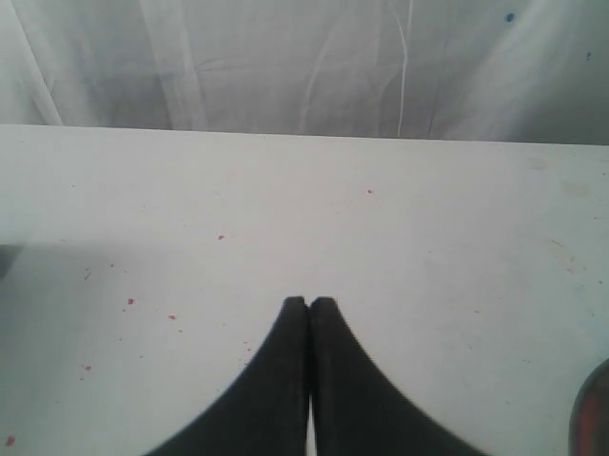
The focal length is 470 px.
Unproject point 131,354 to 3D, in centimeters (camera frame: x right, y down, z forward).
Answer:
(-13.9, 12.0, 38.4)

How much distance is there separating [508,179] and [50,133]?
2.123 ft

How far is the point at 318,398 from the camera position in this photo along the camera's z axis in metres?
0.08

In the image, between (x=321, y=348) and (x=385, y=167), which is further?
(x=385, y=167)

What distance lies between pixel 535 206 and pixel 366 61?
0.35 m

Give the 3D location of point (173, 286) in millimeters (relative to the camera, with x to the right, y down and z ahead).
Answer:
(-122, 75, 445)

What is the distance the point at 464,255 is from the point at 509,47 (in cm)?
40.6

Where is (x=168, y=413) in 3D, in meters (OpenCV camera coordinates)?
(-0.097, 0.150, 0.342)

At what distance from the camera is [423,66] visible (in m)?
0.74

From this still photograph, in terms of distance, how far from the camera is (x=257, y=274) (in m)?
0.46

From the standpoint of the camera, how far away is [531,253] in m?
0.48

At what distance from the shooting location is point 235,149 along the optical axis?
2.176 feet

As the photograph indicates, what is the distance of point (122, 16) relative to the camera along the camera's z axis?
69.3 cm

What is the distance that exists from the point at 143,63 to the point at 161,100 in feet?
0.22

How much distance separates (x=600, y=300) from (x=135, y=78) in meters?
0.69

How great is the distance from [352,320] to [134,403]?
0.18 m

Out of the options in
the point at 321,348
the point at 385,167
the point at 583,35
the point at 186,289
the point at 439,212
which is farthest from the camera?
the point at 583,35

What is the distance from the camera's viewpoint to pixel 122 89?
76.9 cm

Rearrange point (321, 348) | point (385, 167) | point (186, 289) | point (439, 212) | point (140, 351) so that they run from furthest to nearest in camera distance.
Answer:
point (385, 167) > point (439, 212) > point (186, 289) > point (140, 351) > point (321, 348)

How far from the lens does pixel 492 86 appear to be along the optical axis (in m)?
0.76

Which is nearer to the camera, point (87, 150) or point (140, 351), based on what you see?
point (140, 351)

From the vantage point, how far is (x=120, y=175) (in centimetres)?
60.8

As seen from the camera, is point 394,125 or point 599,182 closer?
point 599,182
